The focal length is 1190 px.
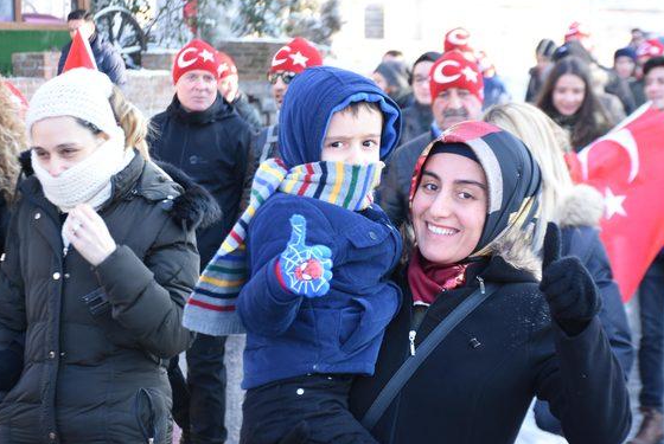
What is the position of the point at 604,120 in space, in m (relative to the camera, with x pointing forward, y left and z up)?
(7.17, -1.64, 0.61)

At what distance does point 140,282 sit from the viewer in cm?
349

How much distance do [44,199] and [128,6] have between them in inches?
486

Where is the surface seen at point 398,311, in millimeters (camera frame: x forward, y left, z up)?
(2753, -155, -209)

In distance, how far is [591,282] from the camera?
2357 mm

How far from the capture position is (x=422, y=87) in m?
8.30

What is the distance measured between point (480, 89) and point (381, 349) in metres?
3.73

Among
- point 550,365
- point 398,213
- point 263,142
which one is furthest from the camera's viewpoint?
point 263,142

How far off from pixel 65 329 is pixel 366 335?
1.26 metres

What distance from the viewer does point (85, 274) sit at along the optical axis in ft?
11.8

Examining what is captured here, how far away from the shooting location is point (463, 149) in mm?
2738

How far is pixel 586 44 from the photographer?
13.6 metres

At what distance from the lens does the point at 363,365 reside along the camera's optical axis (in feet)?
8.69

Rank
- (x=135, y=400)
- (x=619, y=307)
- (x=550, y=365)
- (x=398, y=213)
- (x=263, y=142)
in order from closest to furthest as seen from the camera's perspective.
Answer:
(x=550, y=365) → (x=135, y=400) → (x=619, y=307) → (x=398, y=213) → (x=263, y=142)

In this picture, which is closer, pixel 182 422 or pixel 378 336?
pixel 378 336

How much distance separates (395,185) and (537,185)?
298cm

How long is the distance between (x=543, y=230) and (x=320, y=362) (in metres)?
1.34

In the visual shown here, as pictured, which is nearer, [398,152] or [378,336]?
[378,336]

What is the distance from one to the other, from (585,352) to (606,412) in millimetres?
162

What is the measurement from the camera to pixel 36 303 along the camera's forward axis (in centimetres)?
359

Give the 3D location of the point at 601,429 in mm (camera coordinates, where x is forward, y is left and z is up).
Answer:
(2502, -568, -437)

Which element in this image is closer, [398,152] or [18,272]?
[18,272]

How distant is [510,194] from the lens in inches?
106
